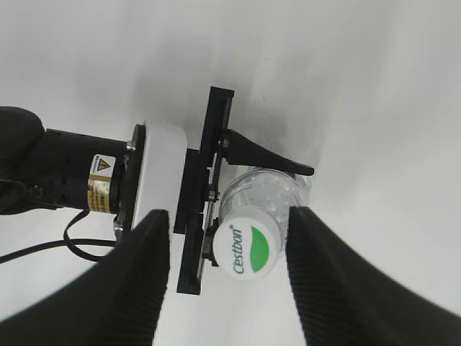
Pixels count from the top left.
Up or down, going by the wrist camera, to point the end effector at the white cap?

down

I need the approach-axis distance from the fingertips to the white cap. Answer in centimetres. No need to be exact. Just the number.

3

